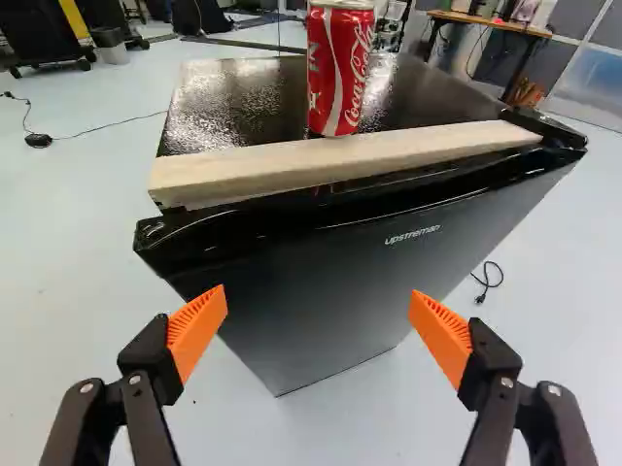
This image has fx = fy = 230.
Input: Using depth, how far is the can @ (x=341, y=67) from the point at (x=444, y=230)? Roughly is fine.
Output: approx 22 cm
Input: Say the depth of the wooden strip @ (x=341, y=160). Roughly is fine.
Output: The camera is 23 cm from the wooden strip @ (x=341, y=160).
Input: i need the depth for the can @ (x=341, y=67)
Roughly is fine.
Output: It's 20 cm away.
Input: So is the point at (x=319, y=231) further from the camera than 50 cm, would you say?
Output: no
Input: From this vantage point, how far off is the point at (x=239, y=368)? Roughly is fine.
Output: Approximately 76 cm.
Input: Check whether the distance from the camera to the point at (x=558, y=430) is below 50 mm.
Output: no
